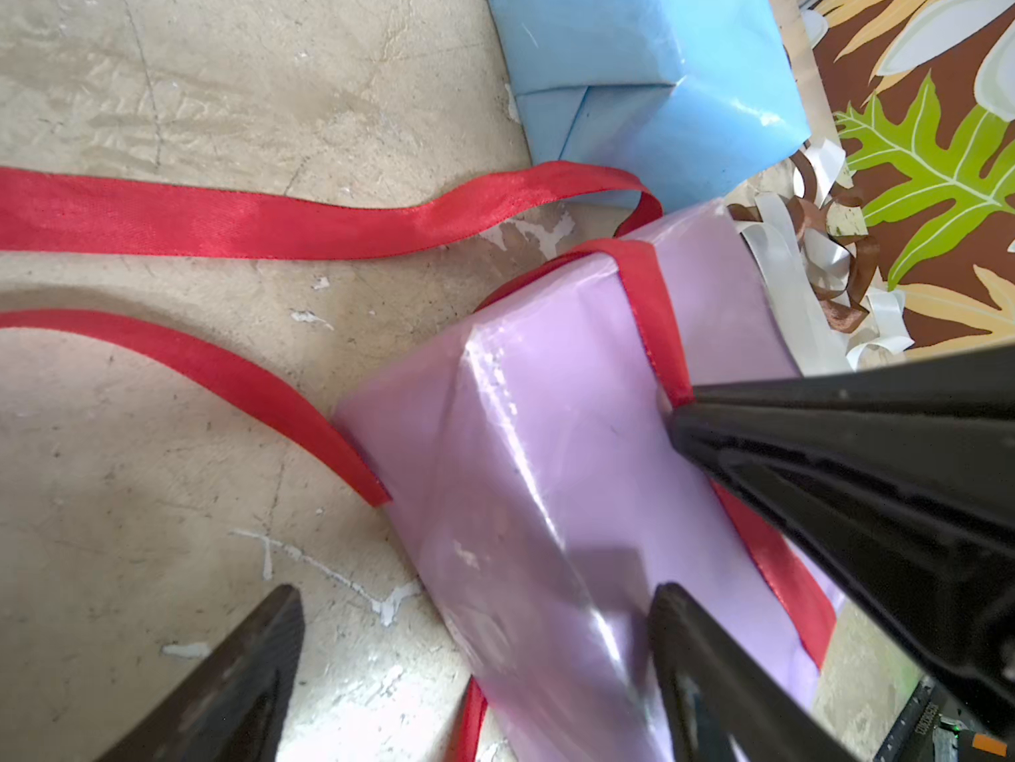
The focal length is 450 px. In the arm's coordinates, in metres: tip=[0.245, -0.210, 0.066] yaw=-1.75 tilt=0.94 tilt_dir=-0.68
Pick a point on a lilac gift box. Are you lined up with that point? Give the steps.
Lilac gift box: pixel (549, 510)
Where the gripper would land if lowered vertically: (383, 582)
Offset right in the picture ≈ 0.003 m
Offset up in the picture ≈ 0.019 m
Picture right, in the arm's axes = (cos(yaw), sin(yaw)) = (cos(-1.75), sin(-1.75)) = (-0.178, -0.984)
Picture up, in the arm's axes = (-sin(yaw), cos(yaw)) = (0.984, -0.178)
Move = offset right × picture right + offset up × picture up = 0.003 × (-0.178, -0.984) + 0.019 × (0.984, -0.178) = (0.018, -0.006) m
Target = tip + move = (0.245, -0.210) + (0.018, -0.006) = (0.263, -0.216) m
Distance to move = √(0.018² + (-0.006)²) = 0.019 m
Lined up (within 0.02 m)? 0.019 < 0.02, so yes
